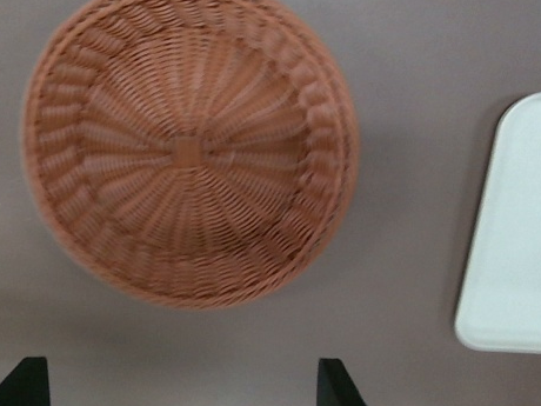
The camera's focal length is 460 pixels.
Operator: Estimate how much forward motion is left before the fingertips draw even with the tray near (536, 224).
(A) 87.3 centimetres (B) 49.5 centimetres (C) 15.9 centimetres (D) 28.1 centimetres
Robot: (D) 28.1 centimetres
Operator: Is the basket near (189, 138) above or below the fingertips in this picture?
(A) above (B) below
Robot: (A) above
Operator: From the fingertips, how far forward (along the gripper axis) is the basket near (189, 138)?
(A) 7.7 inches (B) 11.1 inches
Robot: (B) 11.1 inches
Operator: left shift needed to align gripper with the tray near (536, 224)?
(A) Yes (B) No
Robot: (B) No
